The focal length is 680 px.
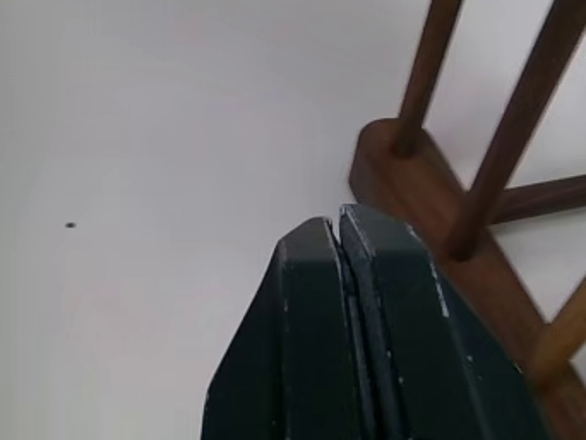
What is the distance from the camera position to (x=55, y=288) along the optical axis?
0.180 meters

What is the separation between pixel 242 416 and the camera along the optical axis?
0.064 metres

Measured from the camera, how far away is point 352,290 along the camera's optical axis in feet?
0.254

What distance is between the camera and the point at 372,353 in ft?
0.225

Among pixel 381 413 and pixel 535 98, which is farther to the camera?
pixel 535 98

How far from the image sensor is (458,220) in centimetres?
17.0

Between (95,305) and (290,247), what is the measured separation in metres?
0.112

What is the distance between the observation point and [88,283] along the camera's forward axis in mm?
182

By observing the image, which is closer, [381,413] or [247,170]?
[381,413]

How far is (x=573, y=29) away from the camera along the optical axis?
0.124 meters

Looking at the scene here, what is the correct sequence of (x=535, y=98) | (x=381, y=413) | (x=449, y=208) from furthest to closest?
(x=449, y=208) > (x=535, y=98) > (x=381, y=413)

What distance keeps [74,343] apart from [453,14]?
125 millimetres

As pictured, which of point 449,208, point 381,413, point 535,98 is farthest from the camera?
point 449,208

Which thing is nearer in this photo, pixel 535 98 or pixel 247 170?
pixel 535 98

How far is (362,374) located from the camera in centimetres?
6.8

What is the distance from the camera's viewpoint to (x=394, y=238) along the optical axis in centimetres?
8.1

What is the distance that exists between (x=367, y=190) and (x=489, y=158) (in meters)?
0.055

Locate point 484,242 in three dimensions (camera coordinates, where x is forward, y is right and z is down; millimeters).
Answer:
(178, 50, 6)

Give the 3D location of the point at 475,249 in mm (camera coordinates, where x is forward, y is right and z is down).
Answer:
(175, 47, 7)

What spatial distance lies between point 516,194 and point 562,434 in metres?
0.078

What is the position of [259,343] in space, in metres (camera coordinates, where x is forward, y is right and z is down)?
(0.071, -0.004, 0.013)

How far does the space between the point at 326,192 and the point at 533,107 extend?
87mm

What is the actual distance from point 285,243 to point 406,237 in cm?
1.5
